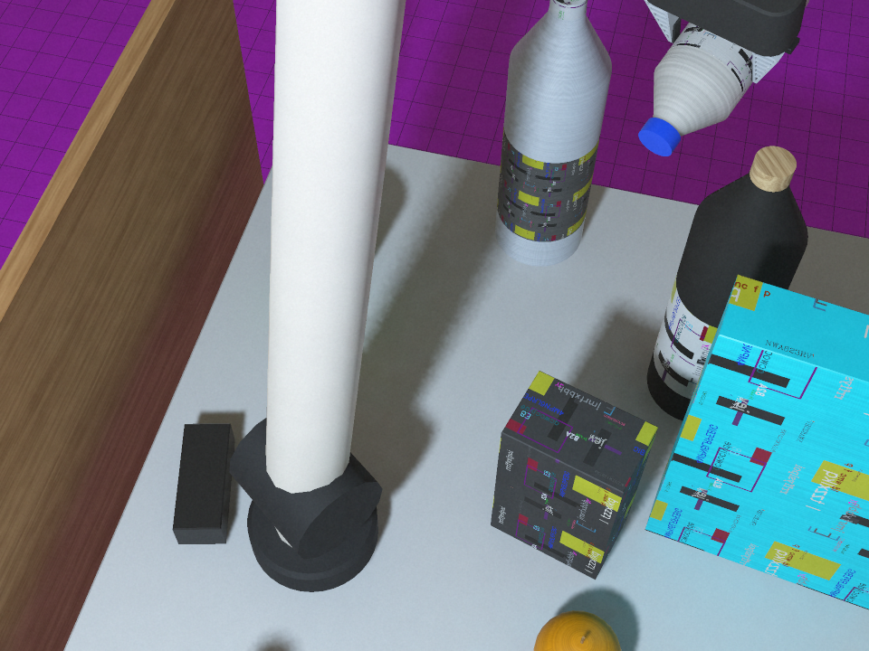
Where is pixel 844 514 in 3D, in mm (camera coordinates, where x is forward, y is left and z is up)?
(902, -306, -142)

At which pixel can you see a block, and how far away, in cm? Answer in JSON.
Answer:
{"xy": [204, 485], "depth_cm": 102.9}

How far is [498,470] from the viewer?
0.956 metres

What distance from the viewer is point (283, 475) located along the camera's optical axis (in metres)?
0.898

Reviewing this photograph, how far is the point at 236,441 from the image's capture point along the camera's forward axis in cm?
108.9

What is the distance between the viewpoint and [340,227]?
0.686 meters

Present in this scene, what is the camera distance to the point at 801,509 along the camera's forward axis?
36.19 inches

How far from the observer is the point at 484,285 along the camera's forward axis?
1.187 metres

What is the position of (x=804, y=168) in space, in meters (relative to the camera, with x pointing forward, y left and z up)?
(2.315, -0.710, 0.301)

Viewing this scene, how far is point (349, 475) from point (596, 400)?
0.645 feet

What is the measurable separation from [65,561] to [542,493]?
439 millimetres

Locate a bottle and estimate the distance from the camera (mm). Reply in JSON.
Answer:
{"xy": [551, 135], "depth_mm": 1041}

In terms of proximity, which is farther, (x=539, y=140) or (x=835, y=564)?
(x=539, y=140)

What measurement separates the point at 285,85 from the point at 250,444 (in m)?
0.387

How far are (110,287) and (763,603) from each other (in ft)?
2.020

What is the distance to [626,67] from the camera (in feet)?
8.071

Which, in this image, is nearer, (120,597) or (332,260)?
(332,260)

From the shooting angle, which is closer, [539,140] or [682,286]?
[682,286]

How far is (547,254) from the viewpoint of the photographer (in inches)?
46.62
